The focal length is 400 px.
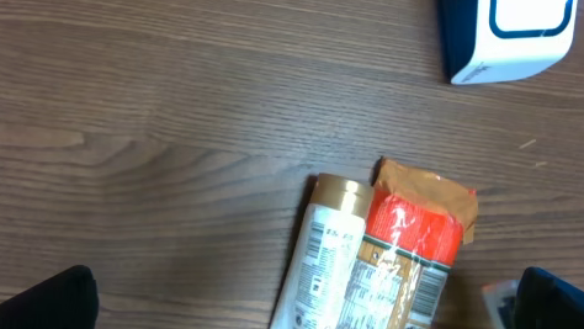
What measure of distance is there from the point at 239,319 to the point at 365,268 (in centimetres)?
11.2

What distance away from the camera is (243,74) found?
0.34 metres

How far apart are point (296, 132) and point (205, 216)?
0.10 metres

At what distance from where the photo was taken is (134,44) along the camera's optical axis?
33.3 centimetres

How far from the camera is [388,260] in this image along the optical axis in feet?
1.04

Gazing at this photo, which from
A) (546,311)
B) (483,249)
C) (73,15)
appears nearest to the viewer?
(546,311)

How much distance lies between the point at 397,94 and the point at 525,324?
11.67 inches

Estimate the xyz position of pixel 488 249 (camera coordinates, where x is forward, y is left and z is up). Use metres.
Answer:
(0.366, -0.181, -0.078)

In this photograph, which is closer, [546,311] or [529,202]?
[546,311]

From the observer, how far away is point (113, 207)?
32.5cm

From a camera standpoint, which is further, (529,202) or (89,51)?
(529,202)

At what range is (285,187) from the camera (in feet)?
1.13

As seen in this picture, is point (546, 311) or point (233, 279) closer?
point (546, 311)

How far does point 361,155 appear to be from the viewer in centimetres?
35.4

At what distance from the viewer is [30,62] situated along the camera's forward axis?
32.2cm

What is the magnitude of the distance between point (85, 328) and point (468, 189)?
344 millimetres

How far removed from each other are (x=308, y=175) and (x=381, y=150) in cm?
7.0

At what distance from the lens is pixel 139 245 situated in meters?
0.33

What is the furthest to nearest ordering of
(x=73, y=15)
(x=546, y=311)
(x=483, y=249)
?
(x=483, y=249) > (x=73, y=15) > (x=546, y=311)

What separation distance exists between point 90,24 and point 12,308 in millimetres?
316

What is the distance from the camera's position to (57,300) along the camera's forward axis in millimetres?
82

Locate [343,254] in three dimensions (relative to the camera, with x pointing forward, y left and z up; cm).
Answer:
(30.4, -3.9, -6.8)

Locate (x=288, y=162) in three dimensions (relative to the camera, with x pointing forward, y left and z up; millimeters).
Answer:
(345, 2, 2)
